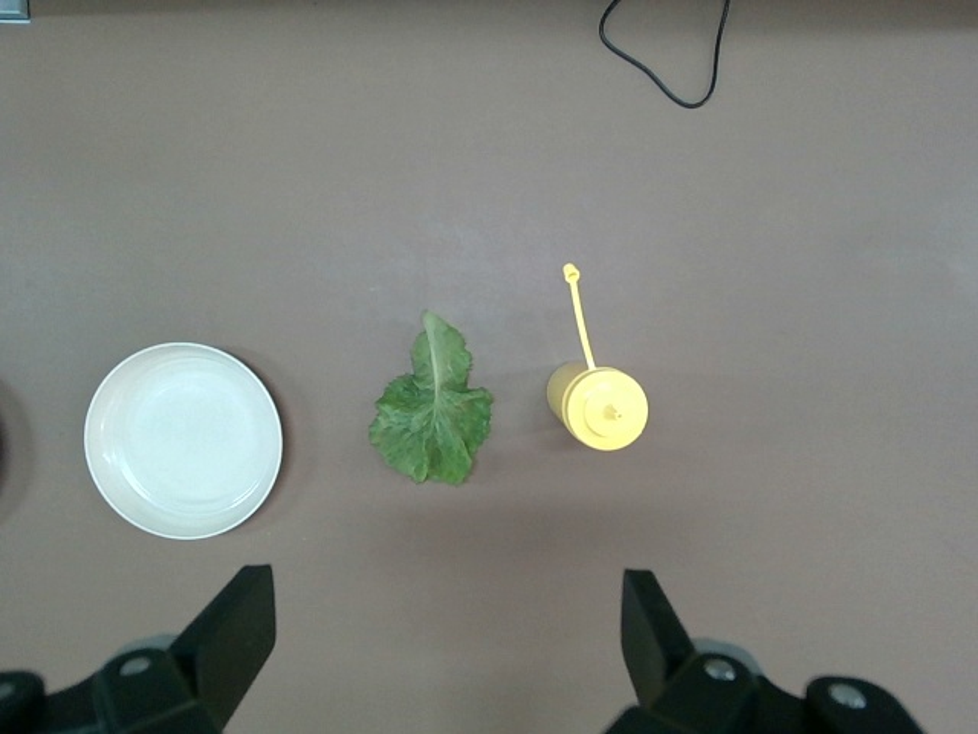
<question>hey, could you tell me where the lettuce leaf is compared to the gripper's fingertips? i'd like x, y, z in centimetres, with the camera's axes being x right, y down, z forward.</question>
<answer>(-5.2, 0.0, 42.9)</answer>
<question>In centimetres, what is the displacement from the camera's optical center to the yellow squeeze bottle? Use the axes x right, y down, z forward.</question>
<answer>(8.1, 2.7, 43.8)</answer>
